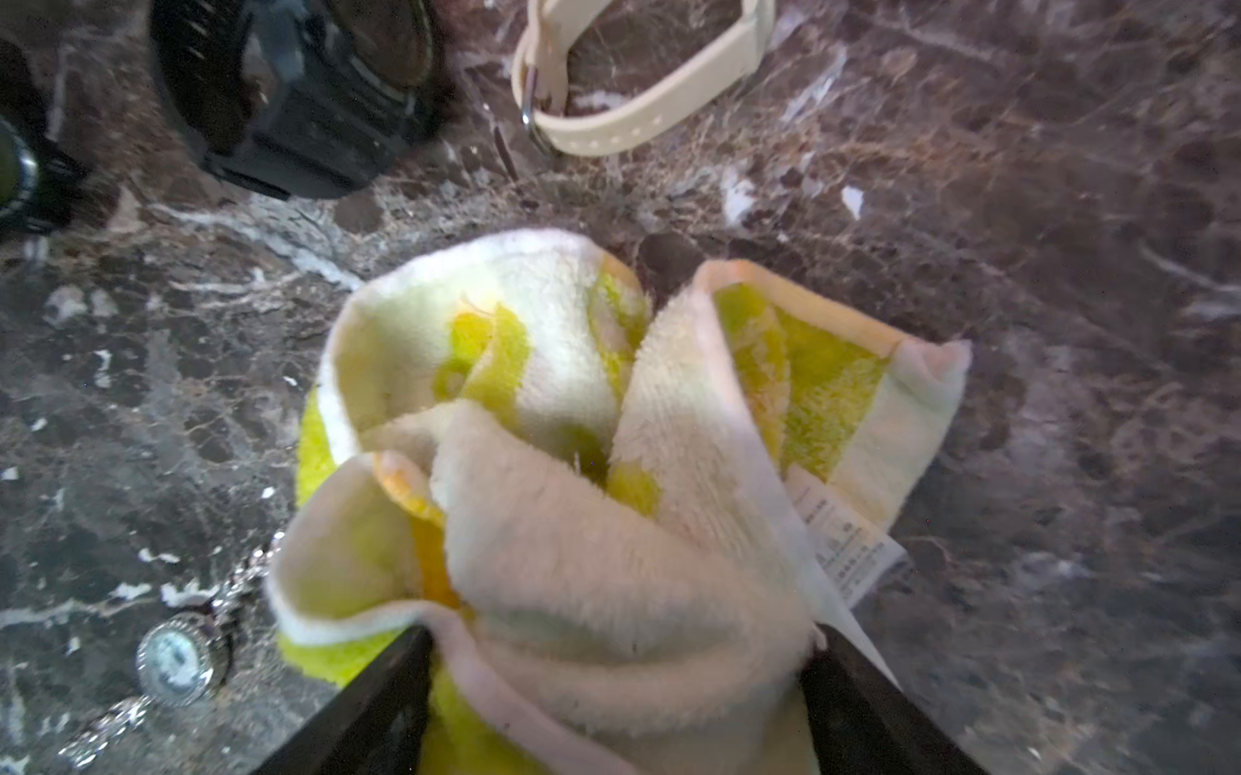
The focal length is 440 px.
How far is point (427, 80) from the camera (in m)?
0.119
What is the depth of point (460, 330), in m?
0.113
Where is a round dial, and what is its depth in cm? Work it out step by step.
Position in the image: (183, 655)
Edges: (162, 623), (201, 696)
Span in the image = √((201 − 162)² + (696 − 623)²) = 83 px
True span ≈ 2.6 cm
Depth = focal length × true span / span in the image = 440 × 2.6 / 83 = 13.8 cm
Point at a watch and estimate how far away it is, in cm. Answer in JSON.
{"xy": [295, 87], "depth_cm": 9.6}
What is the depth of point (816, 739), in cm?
7.3
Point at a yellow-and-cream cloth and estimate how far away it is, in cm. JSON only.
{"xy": [514, 343], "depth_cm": 9.6}
